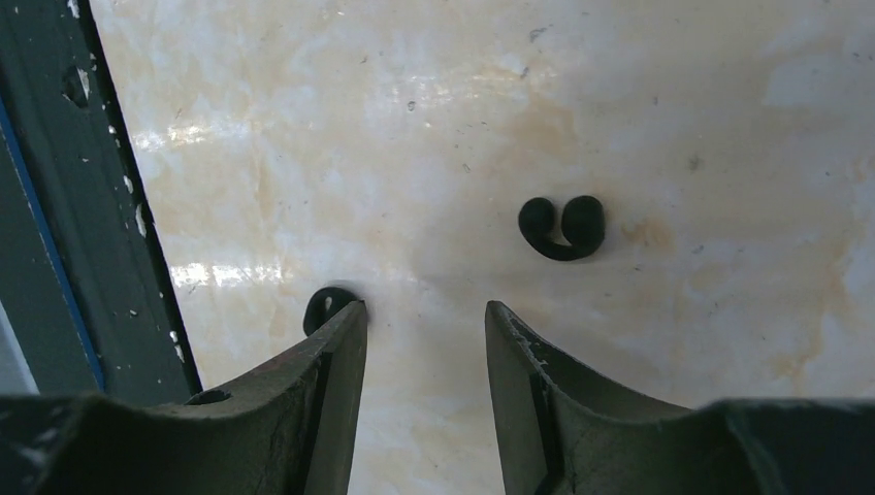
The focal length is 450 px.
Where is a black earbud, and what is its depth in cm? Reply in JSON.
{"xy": [581, 211], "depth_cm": 13.6}
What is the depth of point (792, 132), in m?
0.123
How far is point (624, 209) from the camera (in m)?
0.143
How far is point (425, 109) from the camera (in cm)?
15.2
